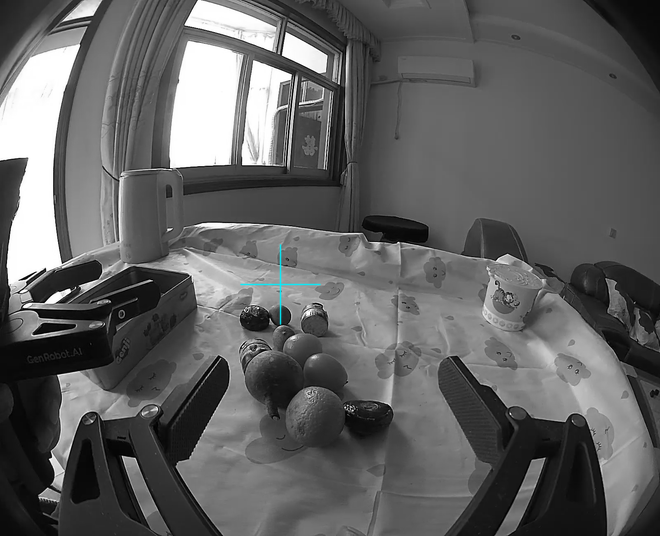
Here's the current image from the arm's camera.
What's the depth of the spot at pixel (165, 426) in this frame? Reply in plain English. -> I'd estimate 2.2 inches.
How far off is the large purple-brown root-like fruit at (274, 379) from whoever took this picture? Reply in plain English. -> Close to 7.0 inches.
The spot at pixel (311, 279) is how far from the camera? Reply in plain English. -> Roughly 17.6 inches from the viewpoint.
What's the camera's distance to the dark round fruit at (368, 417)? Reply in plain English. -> Maybe 6.6 inches.
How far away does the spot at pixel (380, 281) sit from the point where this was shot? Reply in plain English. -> 17.8 inches or so.
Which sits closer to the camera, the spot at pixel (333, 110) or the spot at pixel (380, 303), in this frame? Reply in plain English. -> The spot at pixel (380, 303) is nearer.
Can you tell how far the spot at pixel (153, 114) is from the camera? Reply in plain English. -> Close to 30.8 inches.
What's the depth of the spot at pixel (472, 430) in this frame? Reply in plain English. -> 2.8 inches.
